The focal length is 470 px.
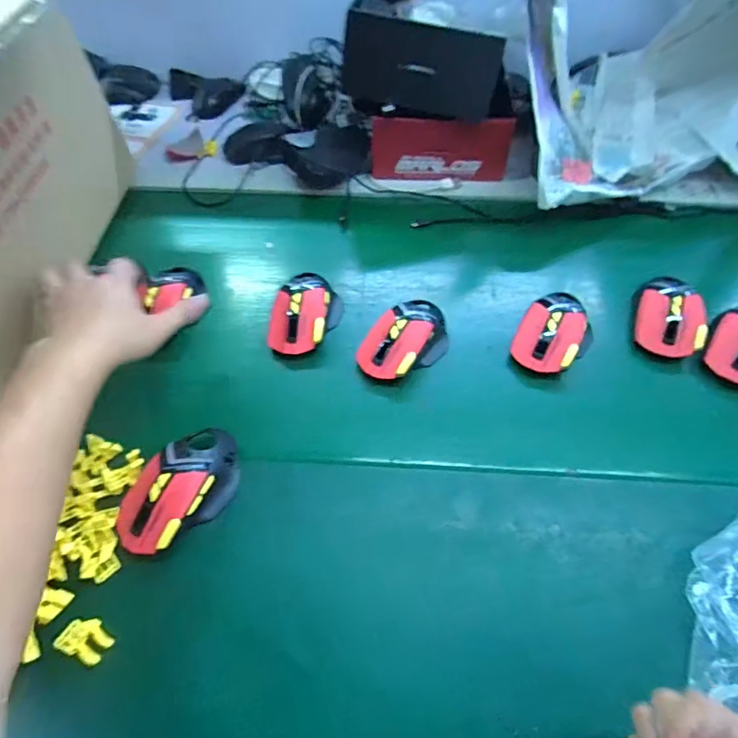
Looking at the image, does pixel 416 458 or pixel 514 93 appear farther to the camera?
pixel 514 93

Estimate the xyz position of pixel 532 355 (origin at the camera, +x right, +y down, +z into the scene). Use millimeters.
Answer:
(168, -14, 484)

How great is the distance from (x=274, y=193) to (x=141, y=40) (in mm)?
416

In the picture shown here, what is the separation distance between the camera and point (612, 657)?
355 millimetres

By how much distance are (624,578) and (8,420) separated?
45.9 centimetres

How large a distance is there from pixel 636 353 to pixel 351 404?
12.25 inches

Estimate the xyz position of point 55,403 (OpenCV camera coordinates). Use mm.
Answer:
(-213, 23, 318)

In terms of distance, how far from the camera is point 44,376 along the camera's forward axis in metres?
0.323

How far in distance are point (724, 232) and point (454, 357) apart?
52.7cm

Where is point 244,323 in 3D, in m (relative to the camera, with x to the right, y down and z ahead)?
(-0.141, -0.052, 0.531)

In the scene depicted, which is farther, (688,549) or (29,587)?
(688,549)

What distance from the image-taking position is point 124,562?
39.1 cm

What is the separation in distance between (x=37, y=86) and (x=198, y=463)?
0.426m

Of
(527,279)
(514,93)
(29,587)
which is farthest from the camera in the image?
(514,93)

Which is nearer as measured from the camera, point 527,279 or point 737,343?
point 737,343

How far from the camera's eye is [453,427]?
47.7 centimetres

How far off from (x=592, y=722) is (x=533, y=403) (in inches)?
10.29

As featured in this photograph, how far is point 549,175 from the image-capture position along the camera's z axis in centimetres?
55.4

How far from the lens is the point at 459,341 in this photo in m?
0.512

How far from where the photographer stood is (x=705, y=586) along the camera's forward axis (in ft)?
1.150

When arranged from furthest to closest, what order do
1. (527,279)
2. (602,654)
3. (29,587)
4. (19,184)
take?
(527,279) > (19,184) > (602,654) > (29,587)

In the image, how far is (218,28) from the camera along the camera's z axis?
774 millimetres

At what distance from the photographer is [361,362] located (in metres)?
0.489
